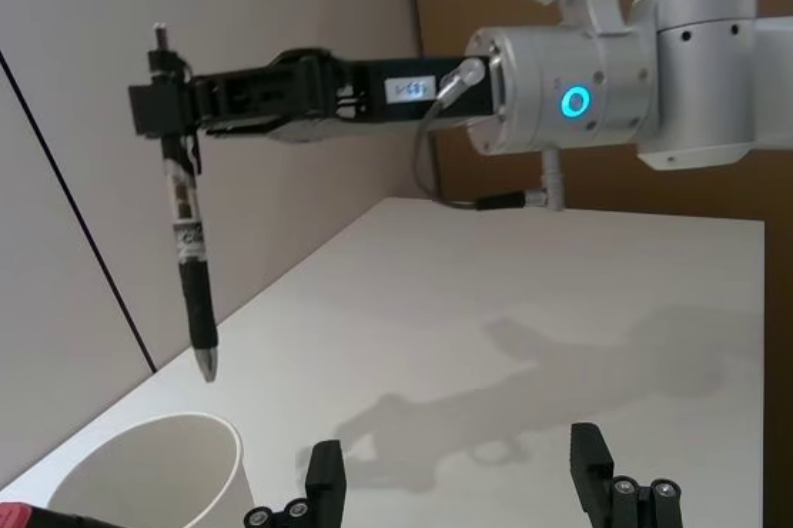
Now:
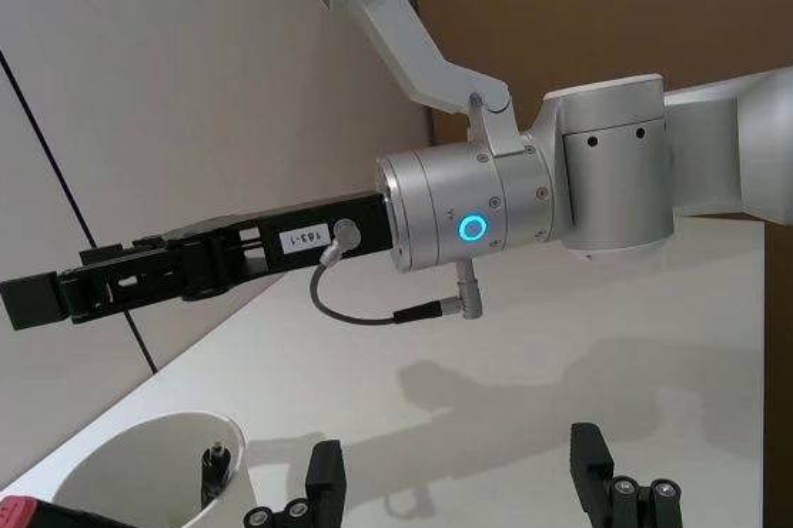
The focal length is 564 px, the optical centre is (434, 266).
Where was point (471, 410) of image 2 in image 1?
[471, 411]
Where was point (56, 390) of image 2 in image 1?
[53, 392]
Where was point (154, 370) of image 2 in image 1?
[154, 369]
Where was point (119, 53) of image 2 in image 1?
[116, 53]
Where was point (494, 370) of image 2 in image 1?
[493, 370]
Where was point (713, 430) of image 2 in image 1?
[714, 430]
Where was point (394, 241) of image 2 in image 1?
moved
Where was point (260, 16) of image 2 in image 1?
[258, 16]
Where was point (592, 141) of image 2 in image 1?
moved
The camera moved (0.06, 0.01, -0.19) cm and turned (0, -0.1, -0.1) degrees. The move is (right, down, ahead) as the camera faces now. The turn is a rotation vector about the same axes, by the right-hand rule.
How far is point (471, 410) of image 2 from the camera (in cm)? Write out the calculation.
In image 1: (471, 411)
Lens distortion: small
With the camera's turn undone = (471, 411) rotated by (0, 0.1, 0.1) degrees = (472, 411)
Parallax in x = 472 - 471 = 1 px, too small to triangulate
Depth by eye ≈ 43.8 cm
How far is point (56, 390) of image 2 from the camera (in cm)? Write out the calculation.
In image 1: (53, 392)
Lens distortion: small
With the camera's turn undone = (53, 392) rotated by (0, 0.1, 0.1) degrees = (54, 391)
Parallax in x = 54 - 56 = -2 px, too small to triangulate
Depth by eye ≈ 45.4 cm
